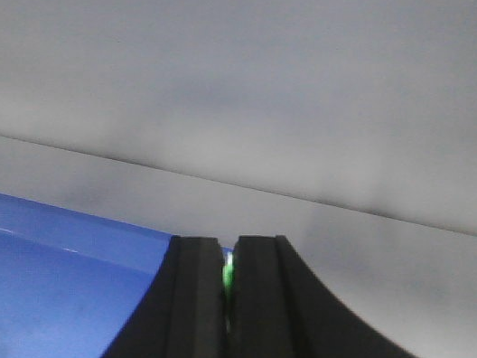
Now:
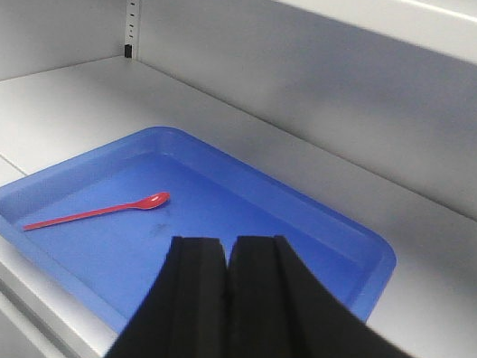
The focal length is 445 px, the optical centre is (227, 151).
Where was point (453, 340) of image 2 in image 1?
hidden
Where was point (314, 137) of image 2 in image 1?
[169, 164]
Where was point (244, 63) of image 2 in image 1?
[71, 100]
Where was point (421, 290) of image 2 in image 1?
hidden
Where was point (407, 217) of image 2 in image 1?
[277, 224]
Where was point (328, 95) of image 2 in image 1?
[169, 113]
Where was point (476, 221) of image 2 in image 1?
[349, 209]
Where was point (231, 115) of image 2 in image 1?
[69, 161]
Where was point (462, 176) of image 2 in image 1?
[322, 166]
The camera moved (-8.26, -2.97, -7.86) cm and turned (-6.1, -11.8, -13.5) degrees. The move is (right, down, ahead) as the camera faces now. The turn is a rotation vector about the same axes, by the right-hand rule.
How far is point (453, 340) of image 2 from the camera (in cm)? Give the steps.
Same point in image 1: hidden, so can't triangulate
Estimated depth: about 39.8 cm
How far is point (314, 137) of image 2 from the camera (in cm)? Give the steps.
Same point in image 1: (169, 164)
Lens distortion: small
Corrected for the turn = (169, 164) rotated by (6.1, 11.8, 13.5) degrees = (264, 114)
Parallax in x = 264 - 314 = -50 px
Pixels from centre = 264 - 227 = 37 px
Depth = (focal length * move right - pixels from centre * move ahead) / parallax = (445 * (-8.26) - 37 * (-7.86)) / (-50) = (-3675.7 - (-290.82)) / (-50) = -3384.88 / (-50) = 67.7 cm
